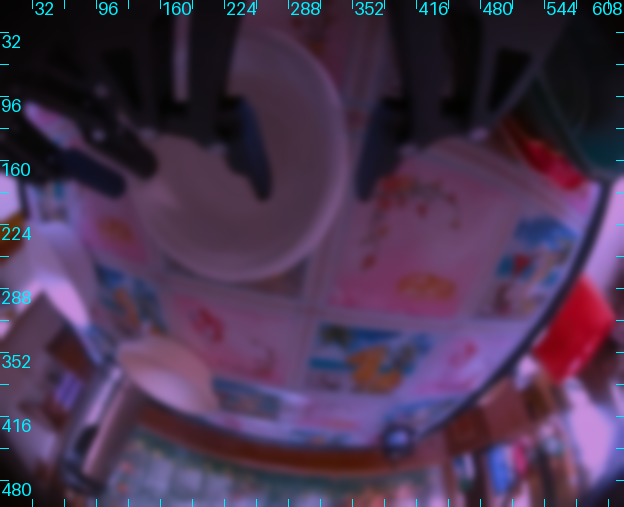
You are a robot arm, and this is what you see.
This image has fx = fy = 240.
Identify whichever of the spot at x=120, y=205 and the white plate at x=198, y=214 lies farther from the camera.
spot at x=120, y=205
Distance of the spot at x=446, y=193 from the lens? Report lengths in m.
0.143
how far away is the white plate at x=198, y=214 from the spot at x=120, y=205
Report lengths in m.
0.105
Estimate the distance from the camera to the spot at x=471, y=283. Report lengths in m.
0.176
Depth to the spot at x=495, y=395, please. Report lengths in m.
0.630
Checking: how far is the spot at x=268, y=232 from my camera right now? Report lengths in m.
0.127
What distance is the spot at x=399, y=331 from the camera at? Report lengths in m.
0.205
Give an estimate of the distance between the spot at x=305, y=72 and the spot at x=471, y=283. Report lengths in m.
0.199
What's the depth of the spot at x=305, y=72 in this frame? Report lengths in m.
0.081
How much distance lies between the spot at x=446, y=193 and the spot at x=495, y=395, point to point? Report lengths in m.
1.014
